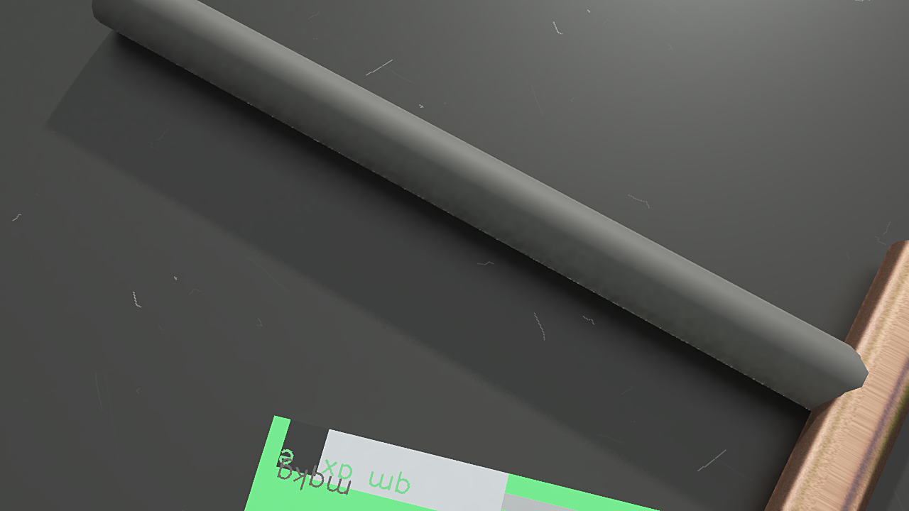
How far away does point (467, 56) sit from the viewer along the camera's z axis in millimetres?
404

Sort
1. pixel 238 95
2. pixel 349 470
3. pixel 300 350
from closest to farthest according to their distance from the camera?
pixel 349 470 → pixel 300 350 → pixel 238 95

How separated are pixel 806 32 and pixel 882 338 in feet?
0.450

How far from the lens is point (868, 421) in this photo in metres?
0.322

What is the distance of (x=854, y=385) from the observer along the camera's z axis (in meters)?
0.328

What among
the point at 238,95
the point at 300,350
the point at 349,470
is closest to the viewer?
the point at 349,470

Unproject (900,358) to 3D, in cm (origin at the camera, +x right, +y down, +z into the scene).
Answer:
(14.2, 3.3, 33.0)

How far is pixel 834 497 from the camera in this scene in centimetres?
31.3

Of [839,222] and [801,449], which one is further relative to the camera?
[839,222]

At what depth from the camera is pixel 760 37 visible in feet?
1.338

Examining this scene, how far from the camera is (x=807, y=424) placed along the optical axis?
1.095 feet

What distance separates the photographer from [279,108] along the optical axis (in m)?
0.373

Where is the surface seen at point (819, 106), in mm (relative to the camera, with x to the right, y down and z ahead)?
(140, -57, 396)

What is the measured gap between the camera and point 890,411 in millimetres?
325

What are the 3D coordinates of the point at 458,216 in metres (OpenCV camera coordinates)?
(0.001, -0.014, 0.365)

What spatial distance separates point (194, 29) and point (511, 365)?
0.167 metres

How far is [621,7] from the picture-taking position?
0.413 meters

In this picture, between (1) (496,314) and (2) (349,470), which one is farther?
(1) (496,314)

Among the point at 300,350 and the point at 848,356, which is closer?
the point at 848,356

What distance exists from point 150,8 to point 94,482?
17.1 cm

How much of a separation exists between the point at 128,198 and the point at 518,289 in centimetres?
14.6

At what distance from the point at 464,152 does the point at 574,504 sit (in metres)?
0.124
